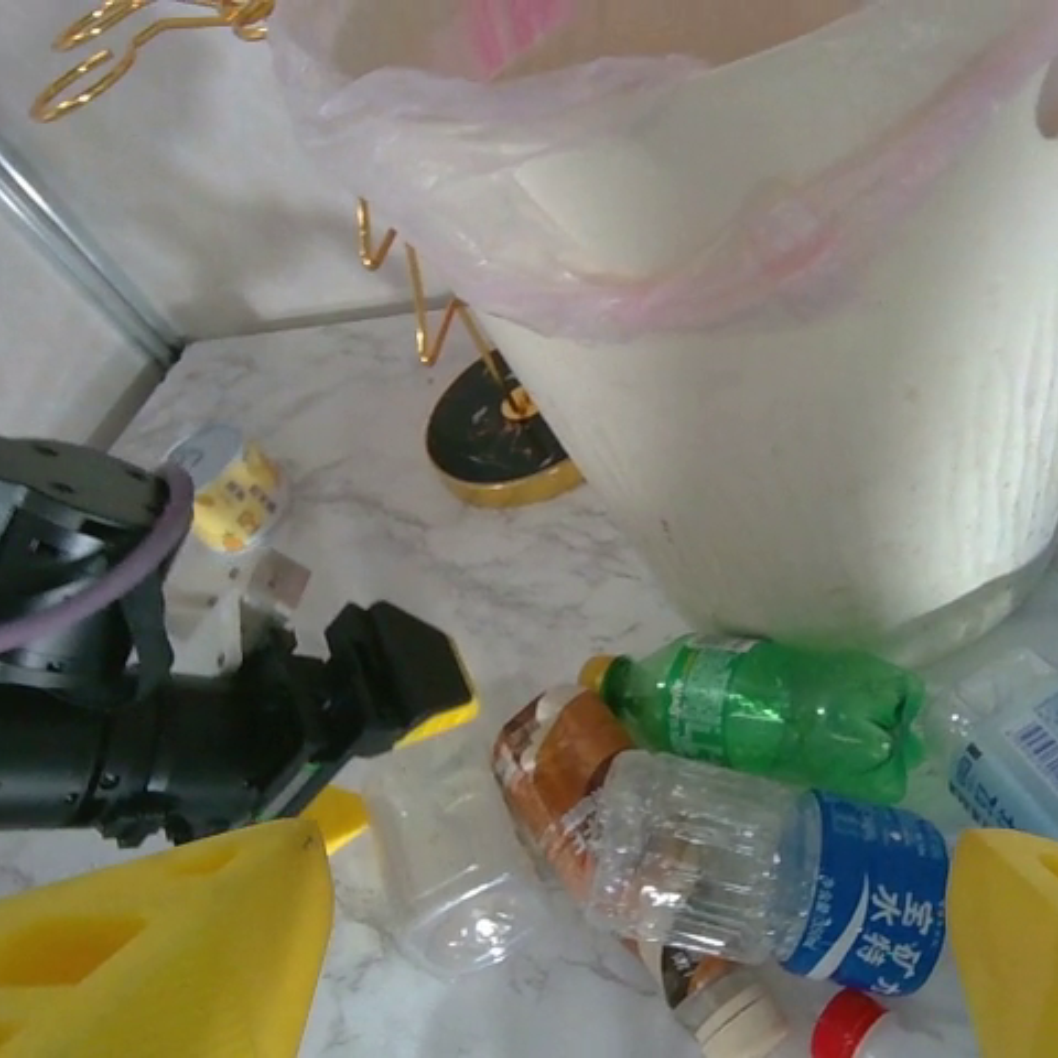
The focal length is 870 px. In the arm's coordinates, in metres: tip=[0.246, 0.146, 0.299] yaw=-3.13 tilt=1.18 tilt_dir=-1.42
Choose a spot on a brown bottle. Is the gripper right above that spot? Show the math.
Brown bottle: pixel (554, 776)
Going straight down, the gripper lands: below the picture
Gap right in the picture ≈ -0.113 m
Gap up in the picture ≈ 0.130 m
Picture right, in the arm's axes = (cos(yaw), sin(yaw)) = (cos(-3.13), sin(-3.13)) = (-1.000, -0.012)
Picture up, in the arm's axes = (-sin(yaw), cos(yaw)) = (0.012, -1.000)
Move = gap right × picture right + gap up × picture up = -0.113 × (-1.000, -0.012) + 0.130 × (0.012, -1.000) = (0.115, -0.129) m
New position = tip + move = (0.246, 0.146) + (0.115, -0.129) = (0.361, 0.017) m
Distance to move = √(0.115² + (-0.129)²) = 0.173 m
Lined up (within 0.02 m)? 0.173 ≥ 0.02, so no
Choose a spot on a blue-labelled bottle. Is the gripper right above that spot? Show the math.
Blue-labelled bottle: pixel (801, 865)
Going straight down, the gripper lands: below the picture
Gap right in the picture ≈ -0.012 m
Gap up in the picture ≈ 0.075 m
Picture right, in the arm's axes = (cos(yaw), sin(yaw)) = (cos(-3.13), sin(-3.13)) = (-1.000, -0.012)
Picture up, in the arm's axes = (-sin(yaw), cos(yaw)) = (0.012, -1.000)
Move = gap right × picture right + gap up × picture up = -0.012 × (-1.000, -0.012) + 0.075 × (0.012, -1.000) = (0.013, -0.075) m
New position = tip + move = (0.246, 0.146) + (0.013, -0.075) = (0.259, 0.071) m
Distance to move = √(0.013² + (-0.075)²) = 0.076 m
Lined up (within 0.02 m)? 0.076 ≥ 0.02, so no
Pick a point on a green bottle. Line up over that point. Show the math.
Green bottle: pixel (779, 706)
Going straight down, the gripper lands: below the picture
Gap right in the picture ≈ -0.016 m
Gap up in the picture ≈ 0.148 m
Picture right, in the arm's axes = (cos(yaw), sin(yaw)) = (cos(-3.13), sin(-3.13)) = (-1.000, -0.012)
Picture up, in the arm's axes = (-sin(yaw), cos(yaw)) = (0.012, -1.000)
Move = gap right × picture right + gap up × picture up = -0.016 × (-1.000, -0.012) + 0.148 × (0.012, -1.000) = (0.018, -0.148) m
New position = tip + move = (0.246, 0.146) + (0.018, -0.148) = (0.264, -0.002) m
Distance to move = √(0.018² + (-0.148)²) = 0.149 m
Lined up to begin with (within 0.02 m)? 0.149 ≥ 0.02, so no
